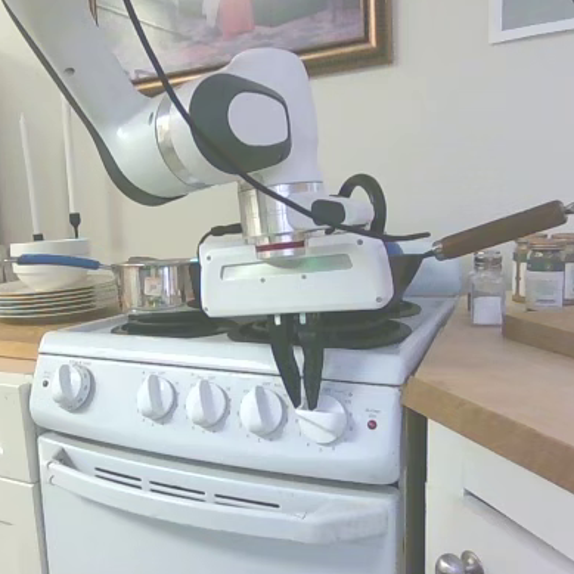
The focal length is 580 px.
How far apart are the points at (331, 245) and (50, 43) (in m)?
0.302
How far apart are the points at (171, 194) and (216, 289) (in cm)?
12.0
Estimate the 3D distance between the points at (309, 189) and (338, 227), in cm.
4.8
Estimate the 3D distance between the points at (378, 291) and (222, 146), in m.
0.193
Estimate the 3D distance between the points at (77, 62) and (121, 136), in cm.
7.2
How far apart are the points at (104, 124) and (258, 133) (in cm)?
15.3
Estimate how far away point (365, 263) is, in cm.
53.3
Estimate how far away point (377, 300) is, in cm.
53.5
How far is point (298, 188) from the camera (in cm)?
54.6
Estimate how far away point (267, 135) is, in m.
0.496
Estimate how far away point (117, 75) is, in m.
0.544
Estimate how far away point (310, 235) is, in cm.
54.9
